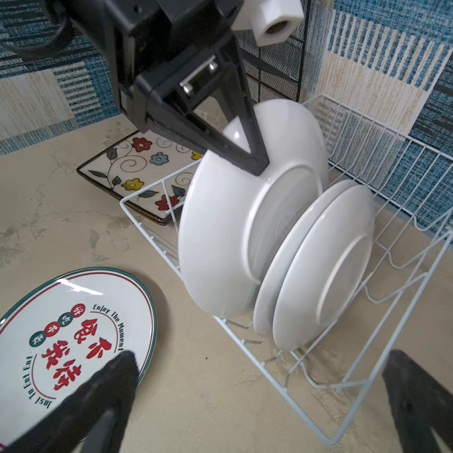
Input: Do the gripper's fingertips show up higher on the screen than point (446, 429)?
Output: yes
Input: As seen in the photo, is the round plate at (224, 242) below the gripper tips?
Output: no
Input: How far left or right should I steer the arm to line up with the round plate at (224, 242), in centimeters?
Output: left by 2.9
